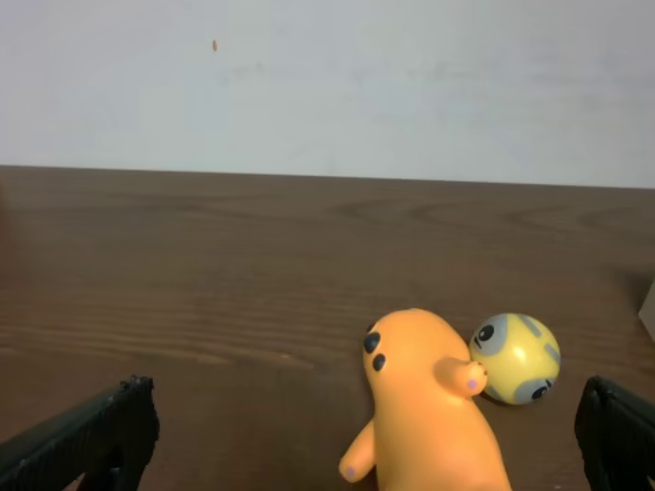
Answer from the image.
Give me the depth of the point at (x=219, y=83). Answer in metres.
Roughly 0.571 m.
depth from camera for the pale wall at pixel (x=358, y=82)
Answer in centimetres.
Roughly 55.2 cm.
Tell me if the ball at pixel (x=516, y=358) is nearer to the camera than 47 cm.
Yep.
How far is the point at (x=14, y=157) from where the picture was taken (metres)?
Roughly 0.655 m.
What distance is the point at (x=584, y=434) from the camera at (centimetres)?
Roughly 9.3 cm.
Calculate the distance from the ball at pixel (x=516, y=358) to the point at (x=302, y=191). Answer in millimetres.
Roughly 376 mm.
